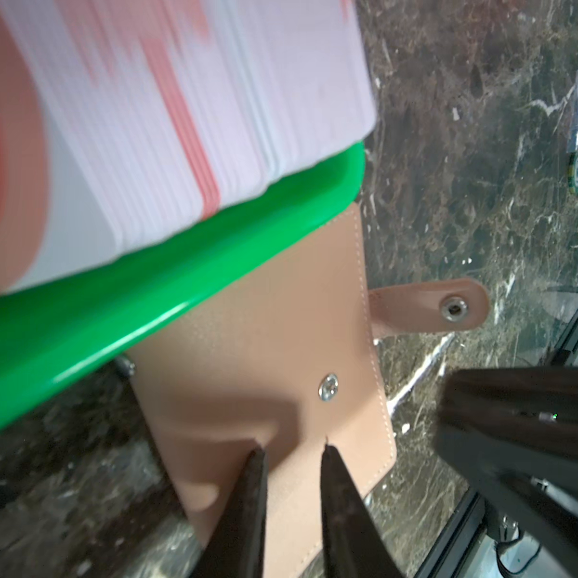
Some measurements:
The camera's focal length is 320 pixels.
The lateral offset of the snap stud seen at (328, 387) from the gripper fingertips is 12 mm to the right.
In the wrist view, the vertical jog that puts the tool tip in line with the snap stud seen at (328, 387) is 11 mm up.
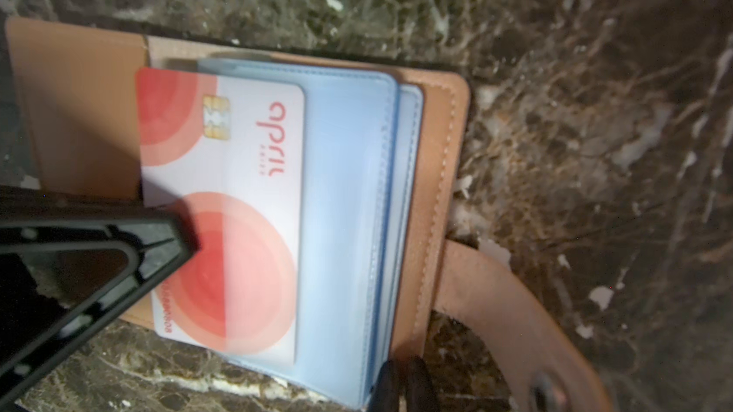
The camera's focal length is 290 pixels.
The lateral offset of the white credit card seen at (239, 208) from the gripper fingertips is 48 mm to the left.
In the wrist view, the vertical jog that puts the tool tip in line with the white credit card seen at (239, 208) is 49 mm up.
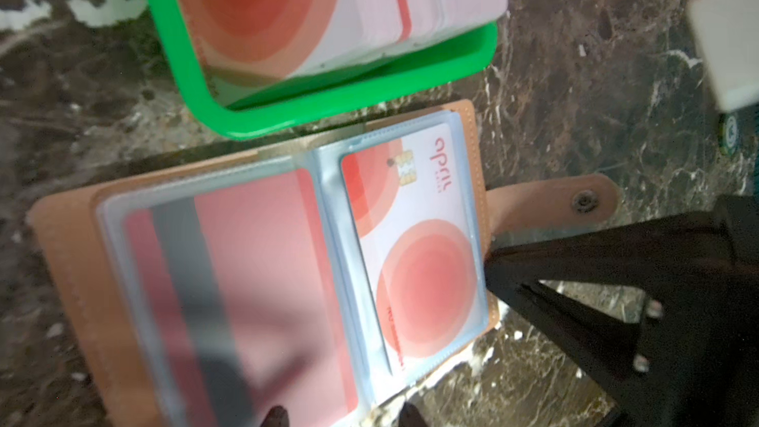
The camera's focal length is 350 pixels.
The lateral offset of the white card seen at (422, 269) from the gripper fingertips is 33 mm to the right.
In the wrist view, the vertical jog that puts the tool tip in line with the white card seen at (422, 269) is 12 mm up.
